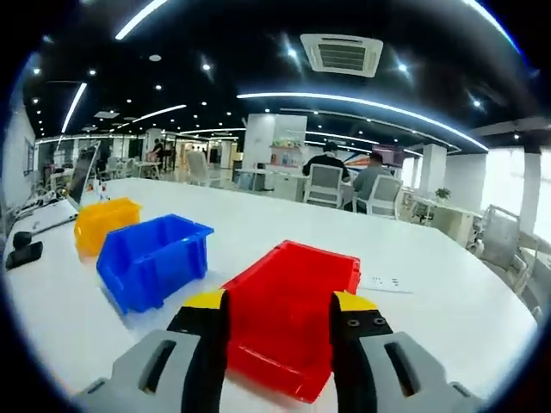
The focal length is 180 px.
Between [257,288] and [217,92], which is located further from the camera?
[217,92]

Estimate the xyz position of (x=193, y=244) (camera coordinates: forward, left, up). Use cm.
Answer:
(22.6, 11.8, -5.0)

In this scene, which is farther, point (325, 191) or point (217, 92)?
point (217, 92)

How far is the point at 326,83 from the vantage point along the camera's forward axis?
9.088ft

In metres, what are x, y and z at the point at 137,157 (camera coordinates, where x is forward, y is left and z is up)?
(4.286, 4.499, 1.629)

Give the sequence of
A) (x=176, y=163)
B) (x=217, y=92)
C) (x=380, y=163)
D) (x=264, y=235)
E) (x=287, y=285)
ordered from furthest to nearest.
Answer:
(x=176, y=163), (x=217, y=92), (x=380, y=163), (x=264, y=235), (x=287, y=285)

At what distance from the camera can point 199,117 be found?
14.264 feet

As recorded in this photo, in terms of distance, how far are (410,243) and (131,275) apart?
2.281ft

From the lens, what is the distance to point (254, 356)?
106 mm

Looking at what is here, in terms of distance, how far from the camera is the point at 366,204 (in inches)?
78.53

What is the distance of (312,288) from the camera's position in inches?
8.92

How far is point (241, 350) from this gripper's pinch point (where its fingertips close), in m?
0.074

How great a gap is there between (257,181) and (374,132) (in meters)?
3.688

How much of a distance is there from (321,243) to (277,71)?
332.0 cm

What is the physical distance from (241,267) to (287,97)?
441.8 cm

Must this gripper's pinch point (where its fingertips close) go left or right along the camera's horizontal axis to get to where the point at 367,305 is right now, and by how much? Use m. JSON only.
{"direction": "right", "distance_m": 0.036}

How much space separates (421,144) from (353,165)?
2.835 meters

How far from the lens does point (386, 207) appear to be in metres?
1.964

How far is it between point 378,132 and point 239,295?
5.722m

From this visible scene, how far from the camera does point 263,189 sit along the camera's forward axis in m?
4.395

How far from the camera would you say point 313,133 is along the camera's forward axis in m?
4.706

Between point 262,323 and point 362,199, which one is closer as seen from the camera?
point 262,323

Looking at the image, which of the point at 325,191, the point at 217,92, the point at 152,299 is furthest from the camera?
the point at 217,92

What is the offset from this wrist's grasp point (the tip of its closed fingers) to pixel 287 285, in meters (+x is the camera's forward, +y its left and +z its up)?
(0.109, -0.001, -0.052)

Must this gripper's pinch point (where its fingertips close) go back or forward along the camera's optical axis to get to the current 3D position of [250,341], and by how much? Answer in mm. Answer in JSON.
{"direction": "forward", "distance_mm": 30}

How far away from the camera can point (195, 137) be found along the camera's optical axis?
432.5cm

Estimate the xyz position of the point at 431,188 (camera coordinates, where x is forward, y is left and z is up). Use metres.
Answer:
(3.862, -4.422, 0.564)
